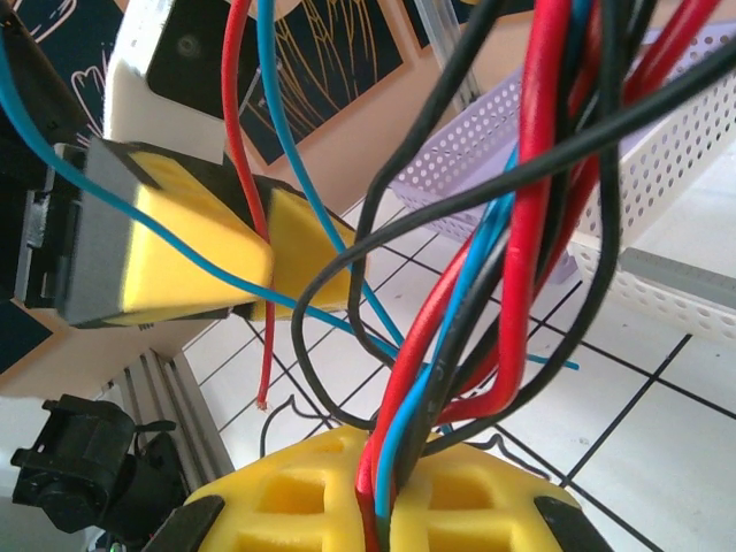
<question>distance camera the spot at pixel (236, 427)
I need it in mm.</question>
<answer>493 millimetres</answer>
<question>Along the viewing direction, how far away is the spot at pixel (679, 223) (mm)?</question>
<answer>409 millimetres</answer>
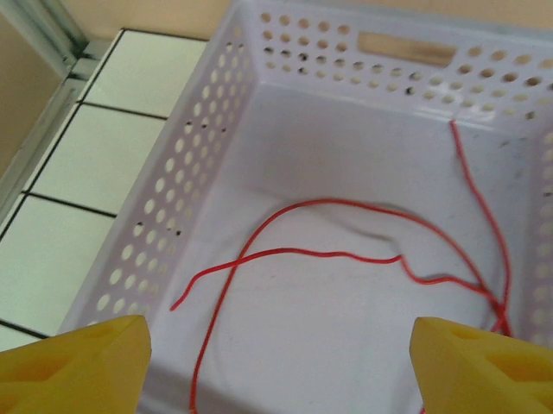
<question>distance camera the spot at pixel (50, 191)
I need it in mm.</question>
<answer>292 millimetres</answer>
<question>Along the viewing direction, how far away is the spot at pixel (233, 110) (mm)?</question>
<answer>280 millimetres</answer>
